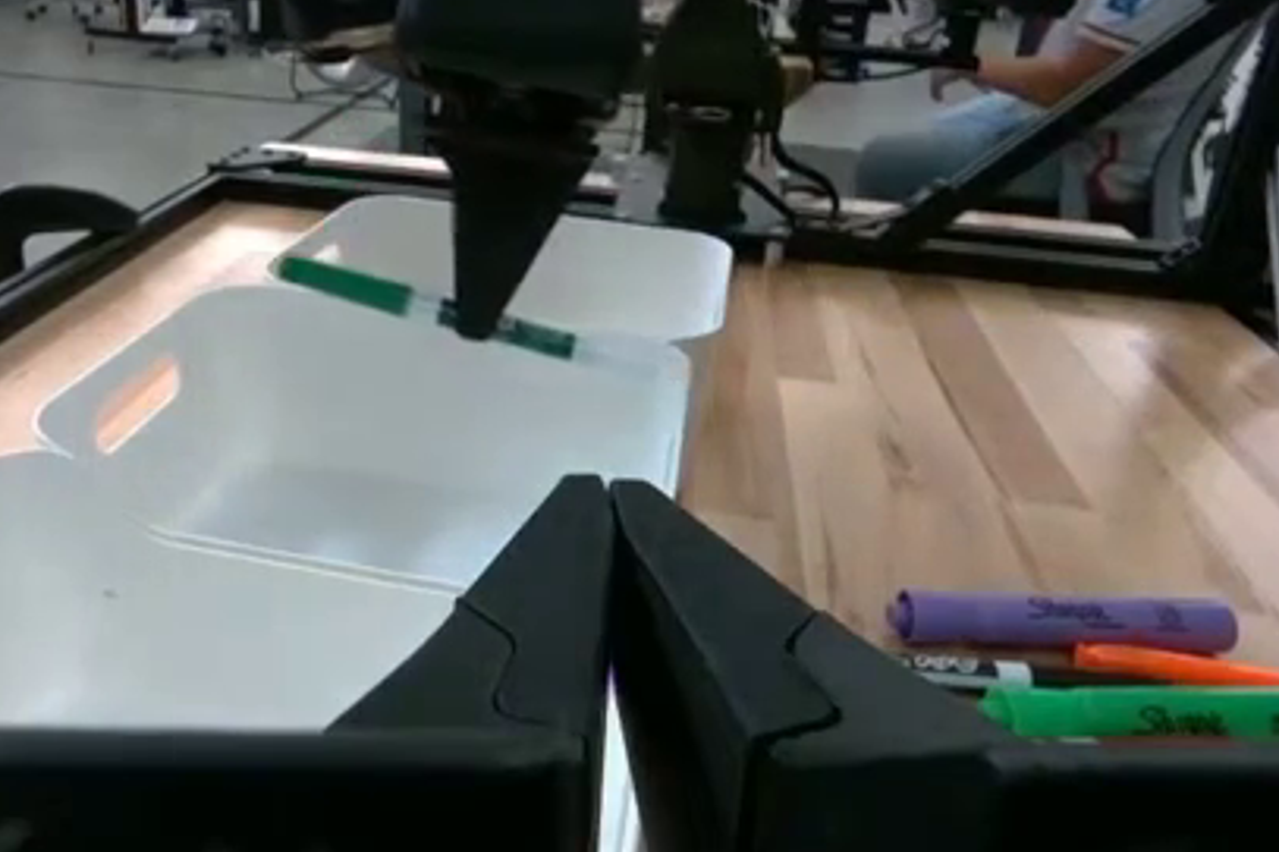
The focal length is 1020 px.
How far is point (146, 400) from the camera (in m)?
0.384
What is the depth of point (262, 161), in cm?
80.7
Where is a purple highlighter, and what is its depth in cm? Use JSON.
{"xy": [941, 617], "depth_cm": 35.3}
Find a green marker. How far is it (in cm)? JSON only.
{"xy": [1095, 712], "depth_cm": 31.3}
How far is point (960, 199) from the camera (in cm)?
71.1
